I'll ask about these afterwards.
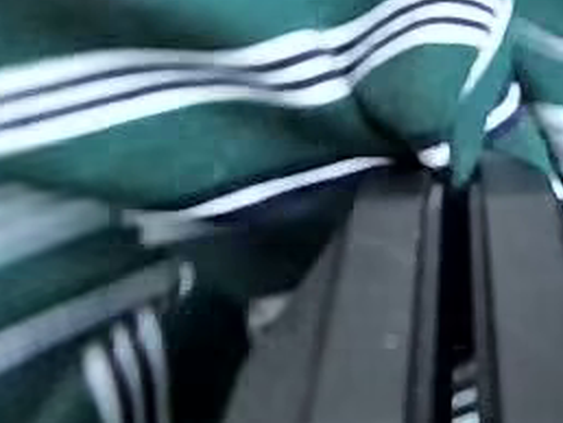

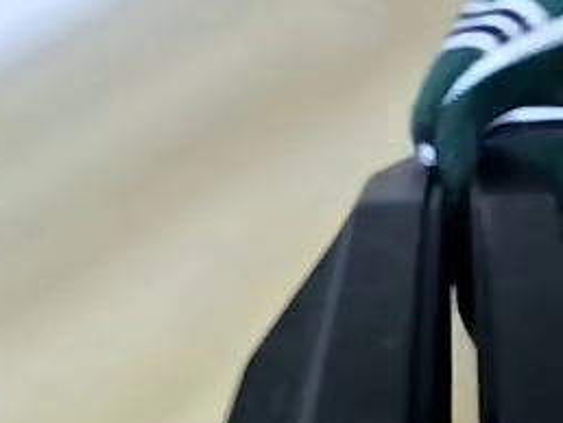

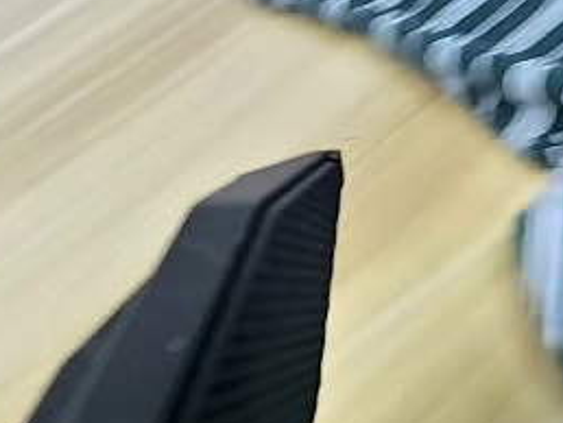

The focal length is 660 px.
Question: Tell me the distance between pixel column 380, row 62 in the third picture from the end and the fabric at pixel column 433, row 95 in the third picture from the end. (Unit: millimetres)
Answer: Roughly 8 mm.

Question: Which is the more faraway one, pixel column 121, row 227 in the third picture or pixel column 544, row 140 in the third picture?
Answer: The farther one is pixel column 121, row 227 in the third picture.

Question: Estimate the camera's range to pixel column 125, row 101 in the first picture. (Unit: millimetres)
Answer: Close to 86 mm.

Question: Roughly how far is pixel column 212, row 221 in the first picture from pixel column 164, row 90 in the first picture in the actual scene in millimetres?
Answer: Straight line: 18 mm.

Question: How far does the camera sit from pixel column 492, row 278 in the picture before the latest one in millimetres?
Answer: Depth: 64 mm.

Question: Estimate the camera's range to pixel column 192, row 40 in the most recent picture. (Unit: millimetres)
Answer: It's 296 mm away.

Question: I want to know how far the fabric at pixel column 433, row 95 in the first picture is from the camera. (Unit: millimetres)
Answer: Its depth is about 75 mm.

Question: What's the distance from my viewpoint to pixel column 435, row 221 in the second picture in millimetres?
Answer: It's about 73 mm away.

